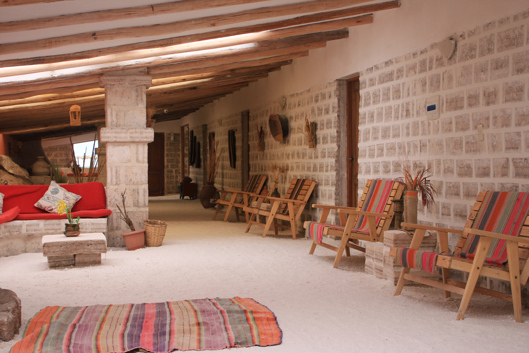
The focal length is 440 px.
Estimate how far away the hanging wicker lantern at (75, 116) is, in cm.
606.6
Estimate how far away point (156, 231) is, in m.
5.508
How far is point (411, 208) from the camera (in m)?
3.818
